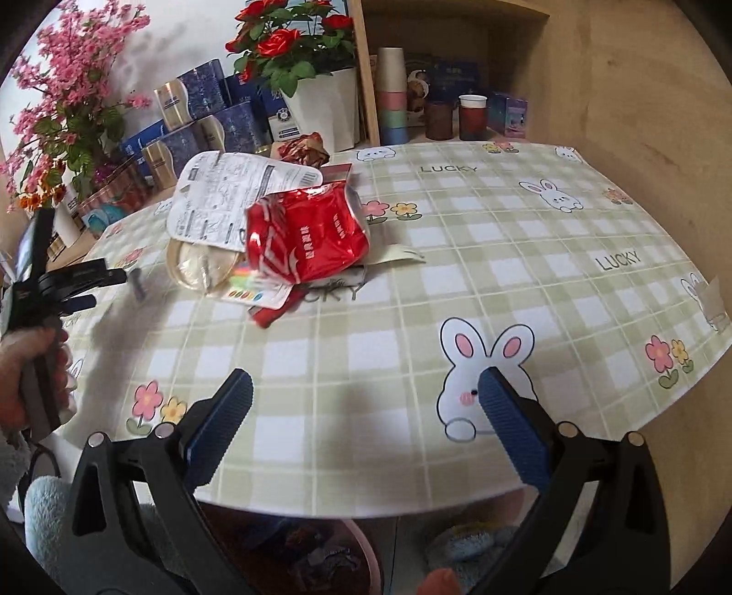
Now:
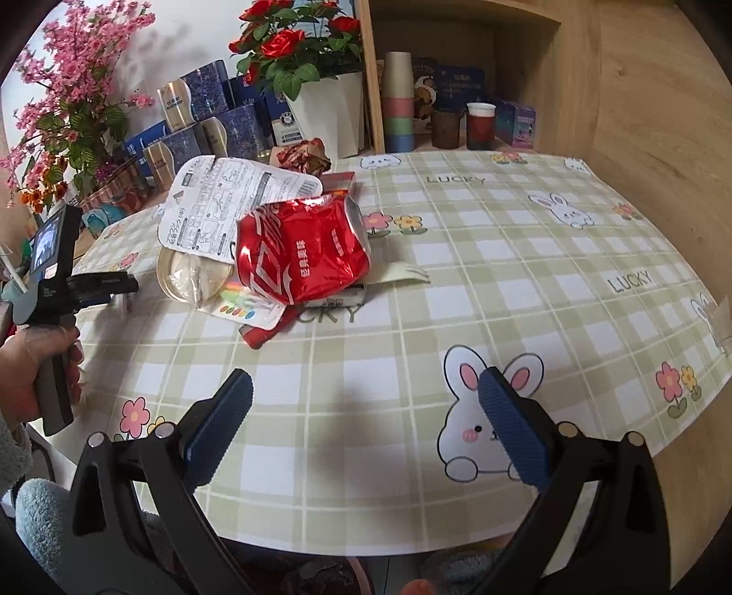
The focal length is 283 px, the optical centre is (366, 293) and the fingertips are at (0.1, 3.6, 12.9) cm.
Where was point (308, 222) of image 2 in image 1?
[311, 209]
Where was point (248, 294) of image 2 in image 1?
[256, 278]
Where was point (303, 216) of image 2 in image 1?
[306, 204]
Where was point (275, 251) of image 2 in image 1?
[282, 236]
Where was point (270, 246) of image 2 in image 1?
[277, 231]
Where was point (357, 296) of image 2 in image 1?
[358, 276]
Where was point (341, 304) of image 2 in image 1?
[343, 283]
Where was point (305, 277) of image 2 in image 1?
[310, 258]
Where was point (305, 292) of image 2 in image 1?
[310, 272]
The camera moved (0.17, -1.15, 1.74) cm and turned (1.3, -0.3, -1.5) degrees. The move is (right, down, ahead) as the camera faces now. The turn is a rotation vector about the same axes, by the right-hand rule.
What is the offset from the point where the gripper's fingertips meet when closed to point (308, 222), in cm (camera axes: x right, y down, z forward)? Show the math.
Match in image 1: (311, 209)
Lens distortion: small
Corrected for the turn = (311, 209) rotated by (-1.3, 0.3, 1.5) degrees = (315, 215)
Parallax in x = 315 - 308 = 7 px, too small to triangulate
Estimated depth ≈ 21.9 cm
Right of the camera ≈ -4.7 cm
Down from the camera ≈ -5.7 cm
From the fingertips = (right, down, depth) - fingertips = (-4.7, -5.7, 21.9) - (0.1, 3.6, 12.9) = (-4.8, -9.3, 9.0) cm
Would the fingertips close on that exact spot? no
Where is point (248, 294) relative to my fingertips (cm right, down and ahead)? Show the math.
Match in image 1: (256, 278)
Lens distortion: too large to triangulate
Estimated depth ≈ 21.6 cm
Right of the camera ≈ -9.6 cm
Down from the camera ≈ 0.1 cm
From the fingertips = (right, down, depth) - fingertips = (-9.6, 0.1, 21.6) - (0.1, 3.6, 12.9) = (-9.7, -3.5, 8.7) cm
Would the fingertips close on that exact spot? no
